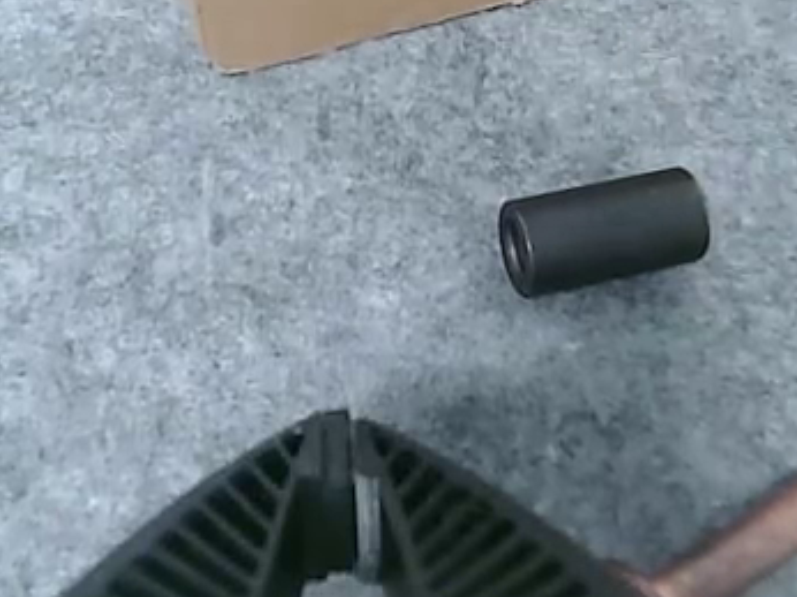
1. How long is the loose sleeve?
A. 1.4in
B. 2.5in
A. 1.4in
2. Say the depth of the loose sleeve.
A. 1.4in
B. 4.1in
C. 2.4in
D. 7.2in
D. 7.2in
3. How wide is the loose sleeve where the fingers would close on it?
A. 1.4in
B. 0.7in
B. 0.7in
